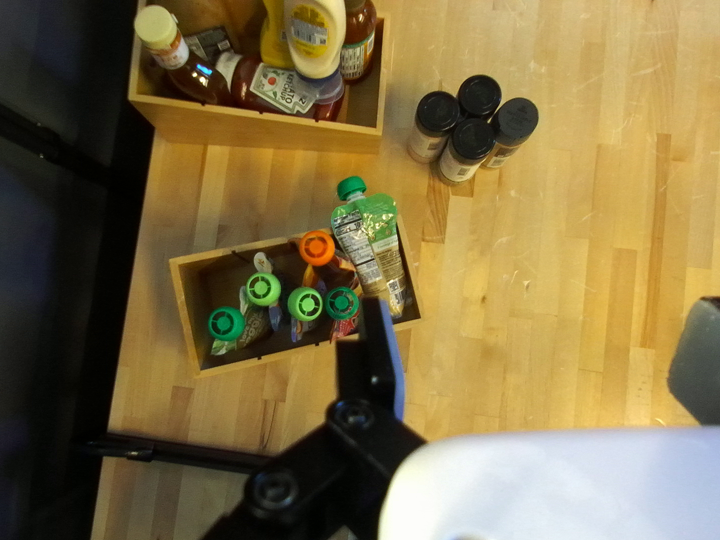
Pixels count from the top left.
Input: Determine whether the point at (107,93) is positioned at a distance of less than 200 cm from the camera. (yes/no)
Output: Yes
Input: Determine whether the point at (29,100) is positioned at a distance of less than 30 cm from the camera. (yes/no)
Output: No
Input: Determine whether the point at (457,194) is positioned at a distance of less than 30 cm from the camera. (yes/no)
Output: No
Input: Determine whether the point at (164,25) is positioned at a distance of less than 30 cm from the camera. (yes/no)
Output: No
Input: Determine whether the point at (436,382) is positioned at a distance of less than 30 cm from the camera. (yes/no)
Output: No
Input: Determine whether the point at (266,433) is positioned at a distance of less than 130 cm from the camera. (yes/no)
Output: Yes
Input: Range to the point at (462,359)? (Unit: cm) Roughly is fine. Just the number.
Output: 63
